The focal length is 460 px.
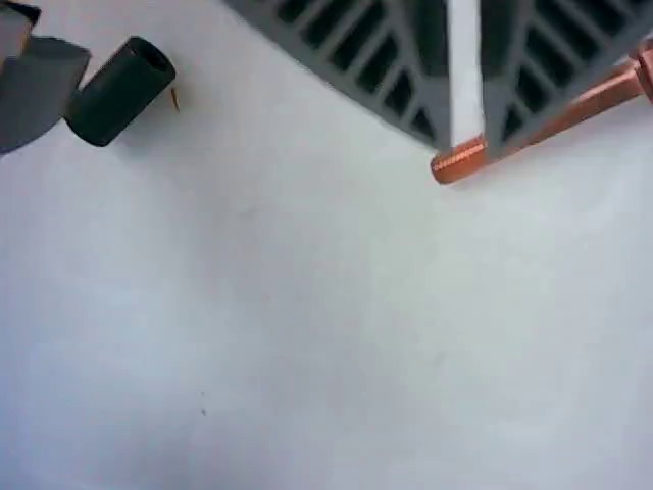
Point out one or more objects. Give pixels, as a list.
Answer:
- bolt [571, 107]

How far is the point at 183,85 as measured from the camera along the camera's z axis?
28.8 centimetres

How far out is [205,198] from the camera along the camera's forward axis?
286 mm

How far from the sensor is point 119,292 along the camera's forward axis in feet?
0.883
